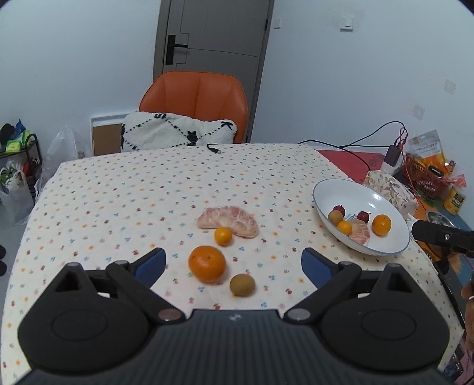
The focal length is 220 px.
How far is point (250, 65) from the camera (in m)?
1.578
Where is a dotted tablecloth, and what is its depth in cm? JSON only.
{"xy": [124, 195], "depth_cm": 34.7}
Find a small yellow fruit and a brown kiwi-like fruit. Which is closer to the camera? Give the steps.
Small yellow fruit: at (222, 236), depth ≈ 28.4 cm
Brown kiwi-like fruit: at (242, 284), depth ≈ 22.5 cm
Depths: 22.5 < 28.4
Closer to the camera: brown kiwi-like fruit
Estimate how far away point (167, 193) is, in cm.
36.9
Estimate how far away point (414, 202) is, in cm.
38.4
